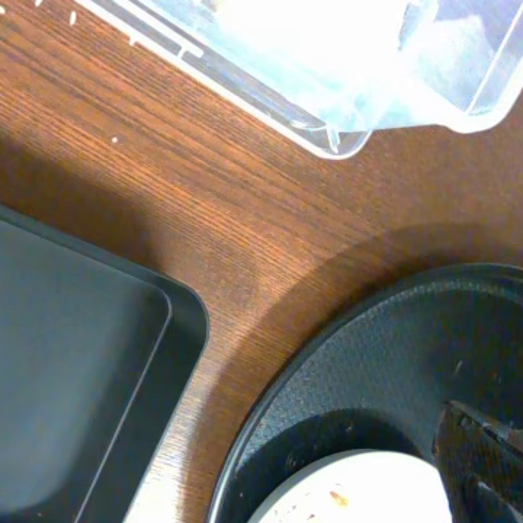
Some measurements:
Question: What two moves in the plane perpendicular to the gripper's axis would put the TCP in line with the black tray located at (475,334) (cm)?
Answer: 19.0 to the right, 12.2 down

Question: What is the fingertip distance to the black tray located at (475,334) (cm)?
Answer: 30.7

